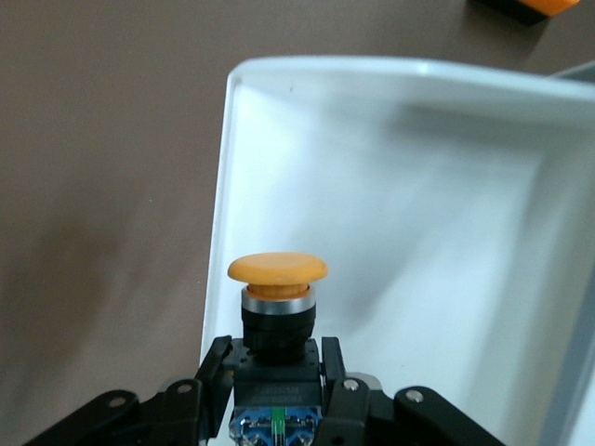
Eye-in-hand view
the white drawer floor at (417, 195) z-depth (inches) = 5.8
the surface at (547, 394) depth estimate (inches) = 7.6
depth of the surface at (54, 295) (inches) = 17.0
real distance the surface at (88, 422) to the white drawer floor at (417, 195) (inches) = 5.3
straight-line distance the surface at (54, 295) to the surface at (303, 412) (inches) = 16.6
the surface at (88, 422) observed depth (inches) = 3.9
